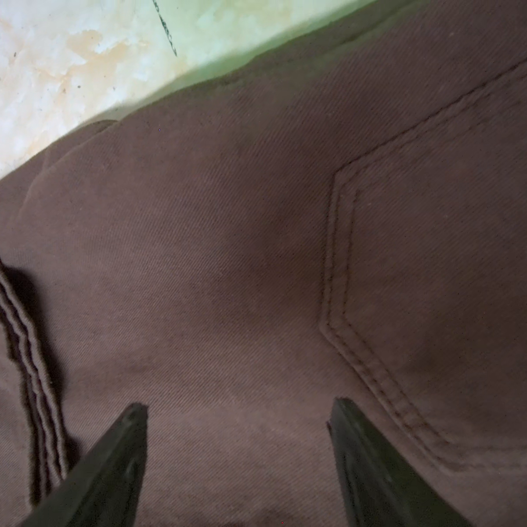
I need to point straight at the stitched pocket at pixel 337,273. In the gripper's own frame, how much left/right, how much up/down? right: 0.042 metres; up: 0.028 metres
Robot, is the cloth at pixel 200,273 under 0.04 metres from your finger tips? nope
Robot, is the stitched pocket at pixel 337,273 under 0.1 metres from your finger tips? yep
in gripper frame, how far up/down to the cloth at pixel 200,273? up: 0.020 metres
